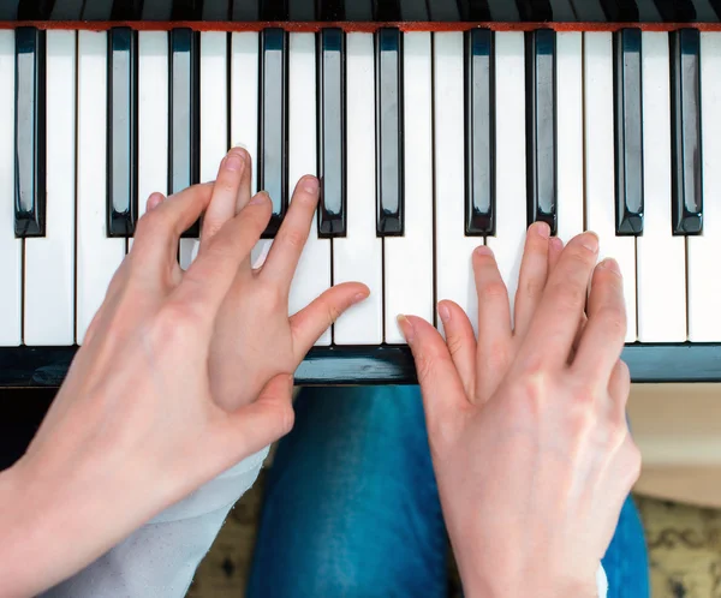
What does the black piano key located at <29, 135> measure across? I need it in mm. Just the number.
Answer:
12
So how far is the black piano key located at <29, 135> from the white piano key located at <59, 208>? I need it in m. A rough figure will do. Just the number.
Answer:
0.04
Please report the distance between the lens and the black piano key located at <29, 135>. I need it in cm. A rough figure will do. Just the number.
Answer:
48
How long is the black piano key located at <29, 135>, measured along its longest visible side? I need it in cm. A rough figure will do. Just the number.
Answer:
10
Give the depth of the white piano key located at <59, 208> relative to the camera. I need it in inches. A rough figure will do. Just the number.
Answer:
19
